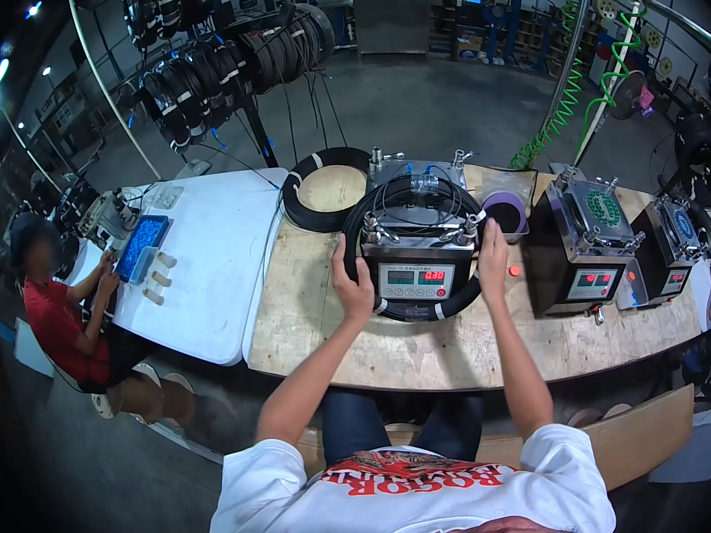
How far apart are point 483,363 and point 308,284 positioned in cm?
49.6

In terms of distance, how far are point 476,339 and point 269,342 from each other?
0.523 metres

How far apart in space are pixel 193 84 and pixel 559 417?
6.794ft

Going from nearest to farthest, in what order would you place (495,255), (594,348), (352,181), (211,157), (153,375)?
(495,255) → (594,348) → (352,181) → (153,375) → (211,157)

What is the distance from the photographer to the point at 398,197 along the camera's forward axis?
48.3 centimetres

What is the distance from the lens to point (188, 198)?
103.1 centimetres

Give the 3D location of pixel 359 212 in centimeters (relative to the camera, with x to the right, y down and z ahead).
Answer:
(0.7, -9.5, 47.3)

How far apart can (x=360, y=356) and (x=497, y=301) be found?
349 millimetres

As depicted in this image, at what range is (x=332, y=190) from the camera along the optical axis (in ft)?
2.878

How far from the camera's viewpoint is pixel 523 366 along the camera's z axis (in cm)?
37.8

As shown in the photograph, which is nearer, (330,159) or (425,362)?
(425,362)

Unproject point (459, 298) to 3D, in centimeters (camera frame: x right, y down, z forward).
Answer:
(20.7, 6.7, 51.9)

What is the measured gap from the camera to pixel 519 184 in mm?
629

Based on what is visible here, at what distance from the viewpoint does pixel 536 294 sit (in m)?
0.615

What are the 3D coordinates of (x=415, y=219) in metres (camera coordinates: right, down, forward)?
(0.106, -0.083, 0.470)

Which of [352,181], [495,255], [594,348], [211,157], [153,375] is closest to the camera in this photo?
[495,255]

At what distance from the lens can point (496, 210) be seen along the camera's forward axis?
0.661 metres

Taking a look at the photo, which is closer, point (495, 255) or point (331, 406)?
point (495, 255)

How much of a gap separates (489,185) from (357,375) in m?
0.605

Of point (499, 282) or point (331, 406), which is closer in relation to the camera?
point (499, 282)

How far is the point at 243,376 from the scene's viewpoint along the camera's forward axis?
4.955 ft

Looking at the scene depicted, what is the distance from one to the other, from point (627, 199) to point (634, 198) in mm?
92

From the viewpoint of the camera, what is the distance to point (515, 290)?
654 mm
